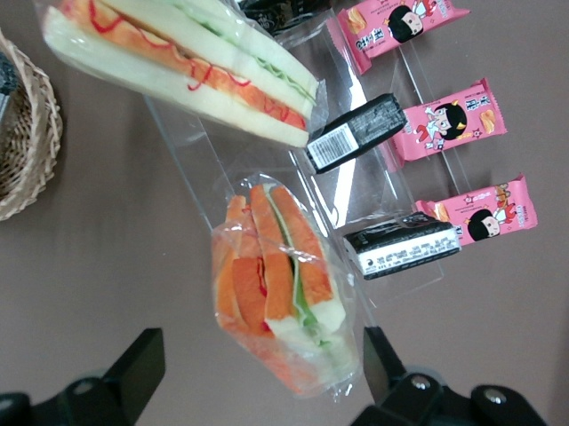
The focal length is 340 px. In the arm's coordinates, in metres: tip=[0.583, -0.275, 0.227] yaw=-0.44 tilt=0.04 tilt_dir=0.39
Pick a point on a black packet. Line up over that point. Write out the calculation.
Black packet: at (394, 246)
Spot straight below the gripper: (266, 330)
Gap right in the image ≈ 0.089 m
Gap up in the image ≈ 0.018 m
Image right, in the arm's axes = (cos(yaw), sin(yaw)) = (cos(-0.44), sin(-0.44)) = (0.905, -0.426)
Image up, in the arm's axes = (-sin(yaw), cos(yaw)) = (0.426, 0.905)
Move = gap right * image right + gap up * image up = 0.089 * (0.905, -0.426) + 0.018 * (0.426, 0.905) = (0.088, -0.022) m
Goal = tip + move = (0.583, -0.275) + (0.088, -0.022) = (0.671, -0.297) m
Length of the move = sqrt(0.088^2 + (-0.022)^2) = 0.091 m
Lined up before moving (within 0.02 m)? 0.091 >= 0.02, so no
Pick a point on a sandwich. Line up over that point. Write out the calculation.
Sandwich: at (279, 305)
Spot straight below the gripper: (266, 330)
Gap right in the image ≈ 0.006 m
Gap up in the image ≈ 0.017 m
Image right, in the arm's axes = (cos(yaw), sin(yaw)) = (cos(-0.44), sin(-0.44)) = (0.905, -0.426)
Image up, in the arm's axes = (-sin(yaw), cos(yaw)) = (0.426, 0.905)
Move = gap right * image right + gap up * image up = 0.006 * (0.905, -0.426) + 0.017 * (0.426, 0.905) = (0.013, 0.013) m
Goal = tip + move = (0.583, -0.275) + (0.013, 0.013) = (0.596, -0.262) m
Length of the move = sqrt(0.013^2 + 0.013^2) = 0.018 m
Lined up before moving (within 0.02 m)? 0.018 < 0.02, so yes
